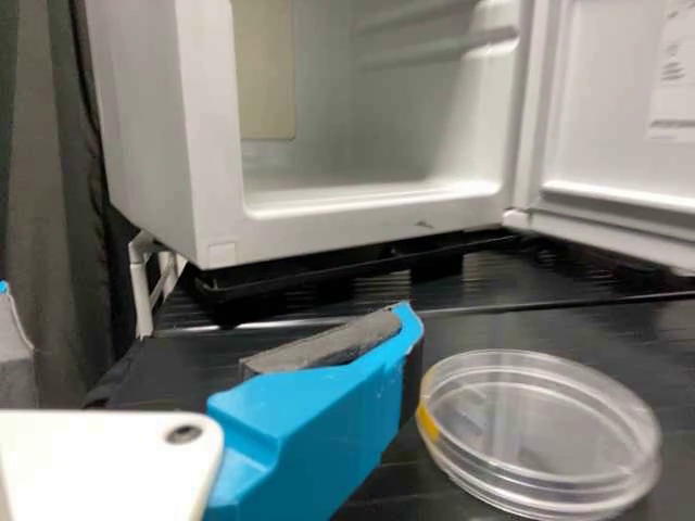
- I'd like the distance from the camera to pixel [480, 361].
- ~24.8 centimeters.
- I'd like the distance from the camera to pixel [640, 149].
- ~35.1 centimeters.
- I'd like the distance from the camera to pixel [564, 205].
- ~41.9 centimeters.
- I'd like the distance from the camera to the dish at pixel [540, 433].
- ~21.5 centimeters.
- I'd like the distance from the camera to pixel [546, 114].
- ~42.6 centimeters.
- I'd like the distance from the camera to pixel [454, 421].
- ~22.3 centimeters.
